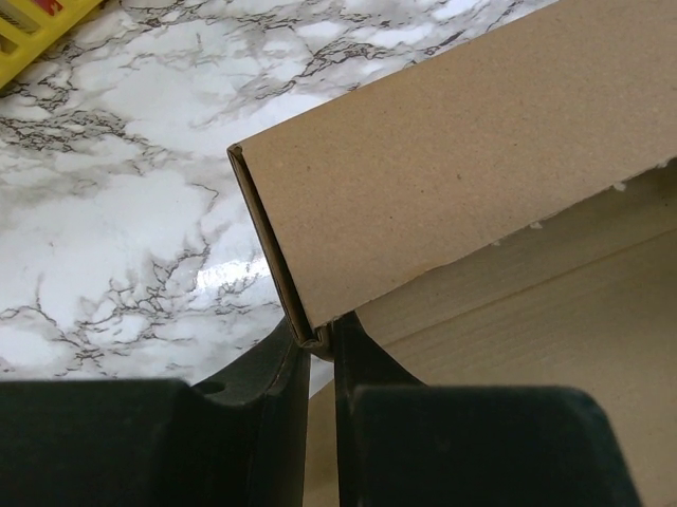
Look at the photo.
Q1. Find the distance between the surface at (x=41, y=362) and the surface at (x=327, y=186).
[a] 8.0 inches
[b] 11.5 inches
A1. a

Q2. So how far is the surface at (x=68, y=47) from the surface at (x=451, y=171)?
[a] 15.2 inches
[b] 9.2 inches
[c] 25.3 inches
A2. b

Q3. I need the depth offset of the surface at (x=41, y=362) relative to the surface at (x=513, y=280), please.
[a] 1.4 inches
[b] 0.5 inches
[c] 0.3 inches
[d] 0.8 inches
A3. a

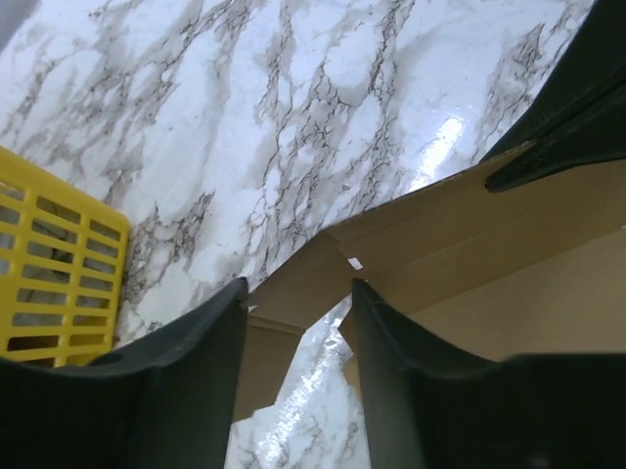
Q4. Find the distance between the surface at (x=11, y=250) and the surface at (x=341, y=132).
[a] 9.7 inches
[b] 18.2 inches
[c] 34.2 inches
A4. a

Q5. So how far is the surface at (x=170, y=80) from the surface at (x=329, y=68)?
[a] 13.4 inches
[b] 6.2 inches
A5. b

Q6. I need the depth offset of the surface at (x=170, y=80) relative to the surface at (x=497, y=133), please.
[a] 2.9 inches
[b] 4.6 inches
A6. a

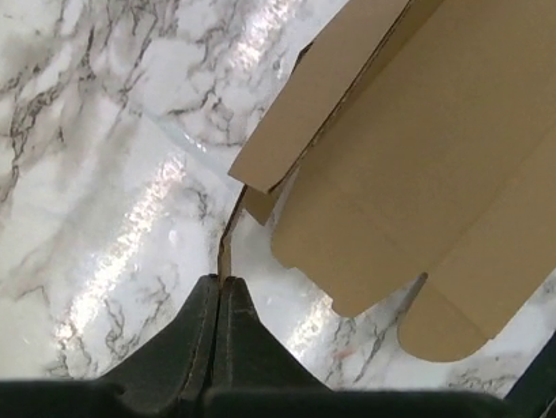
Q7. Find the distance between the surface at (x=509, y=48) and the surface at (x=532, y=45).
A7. 0.5 inches

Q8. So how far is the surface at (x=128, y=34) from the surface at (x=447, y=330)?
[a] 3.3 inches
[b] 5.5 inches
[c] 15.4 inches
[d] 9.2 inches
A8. d

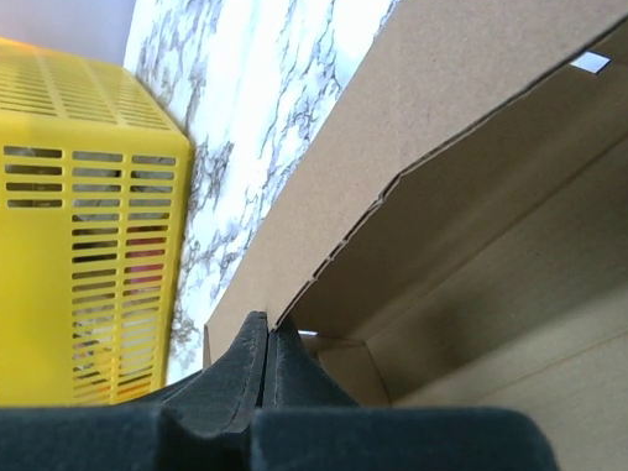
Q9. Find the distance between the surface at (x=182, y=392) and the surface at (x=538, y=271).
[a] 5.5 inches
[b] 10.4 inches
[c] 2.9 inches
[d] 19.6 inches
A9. a

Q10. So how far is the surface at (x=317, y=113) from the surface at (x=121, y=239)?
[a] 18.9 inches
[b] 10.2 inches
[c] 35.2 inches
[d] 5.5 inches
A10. b

